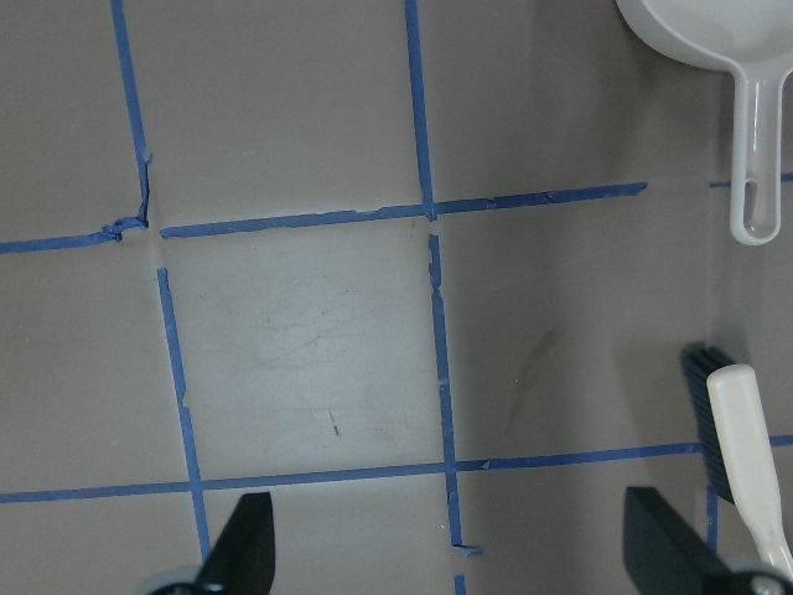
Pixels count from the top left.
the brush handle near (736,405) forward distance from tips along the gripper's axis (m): 0.294
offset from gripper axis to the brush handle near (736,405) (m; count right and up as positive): (0.254, -0.061)
